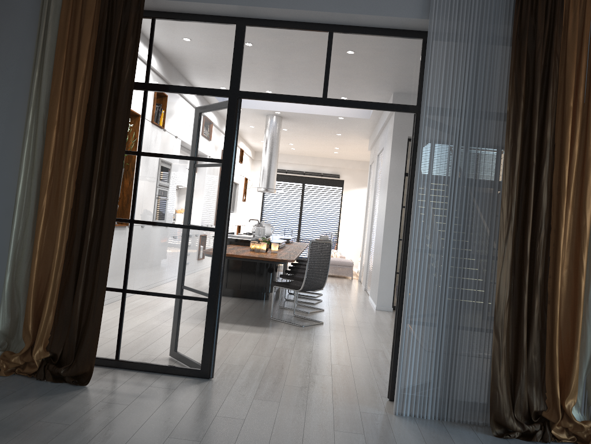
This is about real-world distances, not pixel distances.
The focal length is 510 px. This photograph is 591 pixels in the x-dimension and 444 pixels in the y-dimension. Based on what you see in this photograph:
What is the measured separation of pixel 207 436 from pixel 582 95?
10.4 feet

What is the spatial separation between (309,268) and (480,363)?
2863mm

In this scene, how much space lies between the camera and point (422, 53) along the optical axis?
3753 millimetres

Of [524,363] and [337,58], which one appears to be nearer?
[524,363]

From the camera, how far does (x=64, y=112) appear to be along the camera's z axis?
11.9 ft

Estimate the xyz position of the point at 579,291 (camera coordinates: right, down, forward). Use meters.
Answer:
(1.82, 0.53, 3.28)

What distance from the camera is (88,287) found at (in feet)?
11.5

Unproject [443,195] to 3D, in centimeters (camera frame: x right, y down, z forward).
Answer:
(100, -9, 347)

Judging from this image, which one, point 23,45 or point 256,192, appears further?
point 256,192

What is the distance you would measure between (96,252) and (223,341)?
6.05 feet

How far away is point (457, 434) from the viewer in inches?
126

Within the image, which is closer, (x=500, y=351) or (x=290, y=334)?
(x=500, y=351)

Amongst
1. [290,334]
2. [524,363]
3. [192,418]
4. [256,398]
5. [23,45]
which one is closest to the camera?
[192,418]

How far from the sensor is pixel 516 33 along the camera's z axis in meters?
3.38

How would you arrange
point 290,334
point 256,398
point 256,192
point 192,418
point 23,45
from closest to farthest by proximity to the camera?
point 192,418 < point 256,398 < point 23,45 < point 290,334 < point 256,192

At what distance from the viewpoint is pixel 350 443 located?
9.50ft

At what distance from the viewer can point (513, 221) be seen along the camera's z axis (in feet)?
10.8

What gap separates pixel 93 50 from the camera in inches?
143

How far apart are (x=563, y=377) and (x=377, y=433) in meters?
1.28

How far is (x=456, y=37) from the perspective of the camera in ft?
11.5

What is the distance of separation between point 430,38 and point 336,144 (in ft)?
32.9

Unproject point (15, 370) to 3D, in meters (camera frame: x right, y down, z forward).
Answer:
(-1.90, 1.10, 3.48)

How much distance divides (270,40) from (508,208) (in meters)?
2.07
